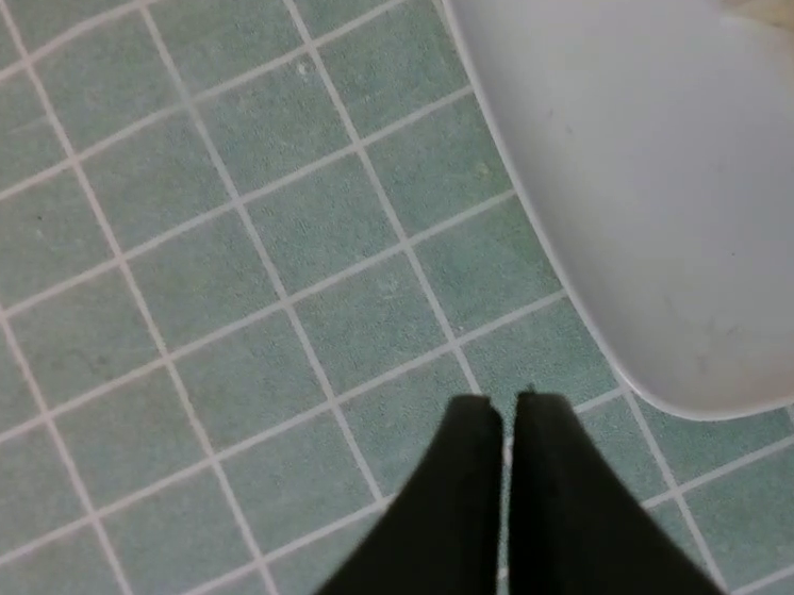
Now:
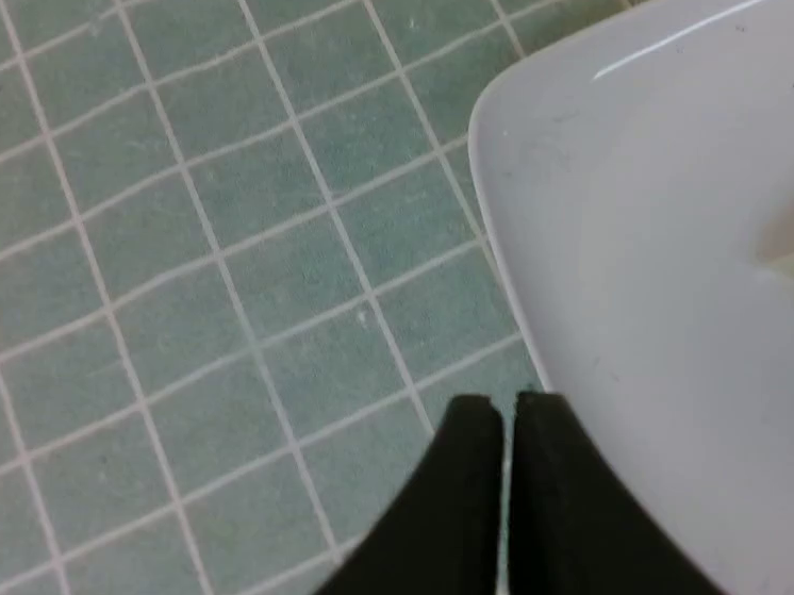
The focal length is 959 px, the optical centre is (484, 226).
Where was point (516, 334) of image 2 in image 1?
[468, 92]
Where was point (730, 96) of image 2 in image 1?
out of view
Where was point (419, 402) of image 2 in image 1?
[367, 160]
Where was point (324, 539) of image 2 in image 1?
[273, 290]
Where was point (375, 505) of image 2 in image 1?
[323, 260]
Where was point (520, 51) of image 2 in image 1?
out of view
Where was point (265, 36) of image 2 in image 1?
out of view
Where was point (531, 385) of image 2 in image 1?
[482, 140]
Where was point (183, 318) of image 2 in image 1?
[109, 71]
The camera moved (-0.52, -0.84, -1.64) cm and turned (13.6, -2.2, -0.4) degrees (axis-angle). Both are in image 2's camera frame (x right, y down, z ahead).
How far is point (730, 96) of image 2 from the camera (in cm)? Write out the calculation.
Same point in image 1: out of view, so can't triangulate
Estimated depth ≈ 36.7 cm
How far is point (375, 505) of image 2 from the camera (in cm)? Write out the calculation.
Same point in image 1: (323, 260)
Lens distortion: small
Corrected for the turn = (323, 260) rotated by (-13.6, 2.2, 0.4) degrees = (354, 492)
Disparity in x = 354 - 375 = -21 px
Pixels from centre = 354 - 484 = -130 px
Depth = (focal length * move right - pixels from centre * move ahead) / disparity = (959 * (-0.52) - (-130) * (-1.64)) / (-21) = (-498.68 - 213.2) / (-21) = -711.88 / (-21) = 33.9 cm
